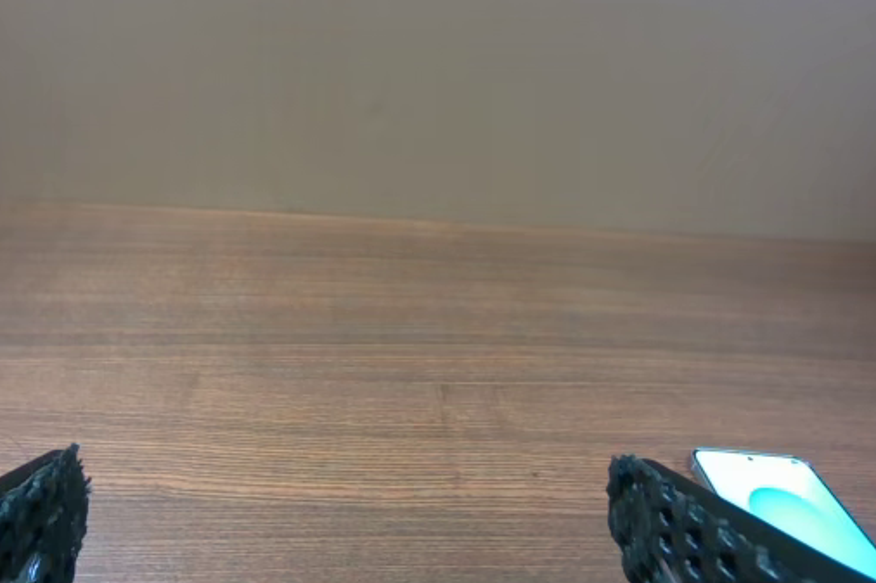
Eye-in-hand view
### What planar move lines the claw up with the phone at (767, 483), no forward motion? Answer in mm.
right: 233 millimetres, down: 168 millimetres

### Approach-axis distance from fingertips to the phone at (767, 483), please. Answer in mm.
around 165 millimetres

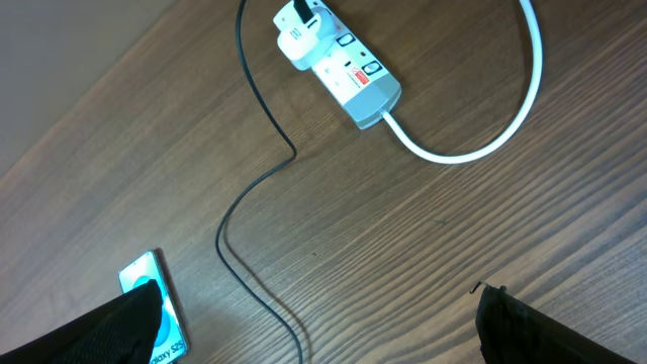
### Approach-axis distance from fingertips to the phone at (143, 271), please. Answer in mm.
around 278 millimetres

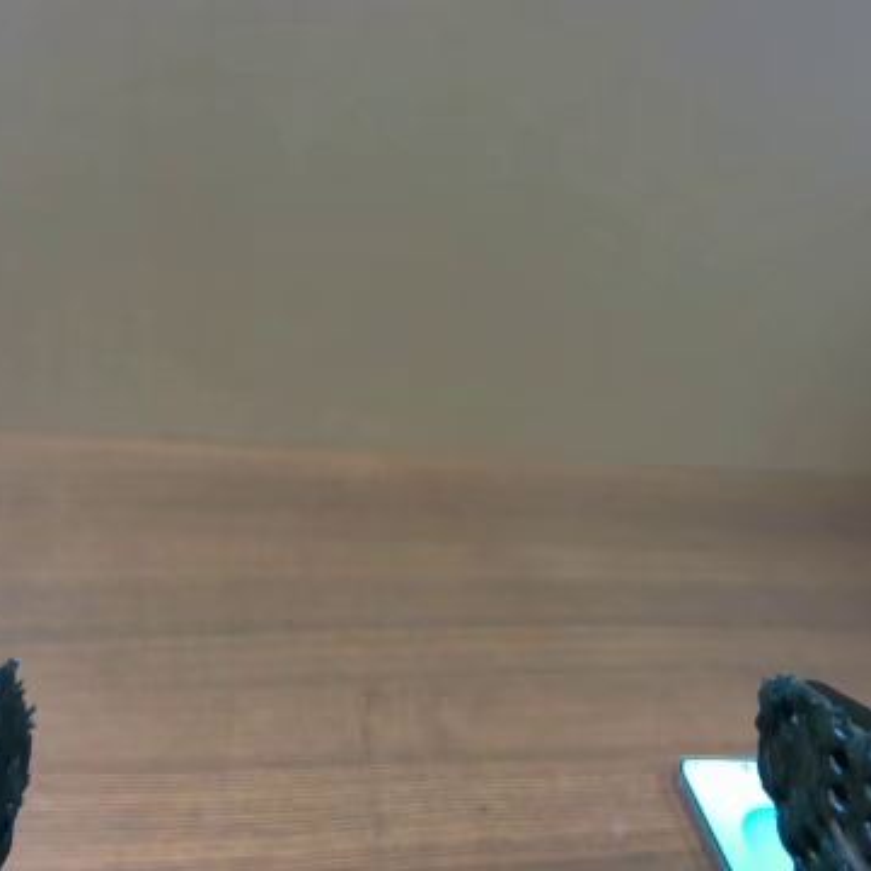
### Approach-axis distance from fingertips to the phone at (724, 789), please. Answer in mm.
around 182 millimetres

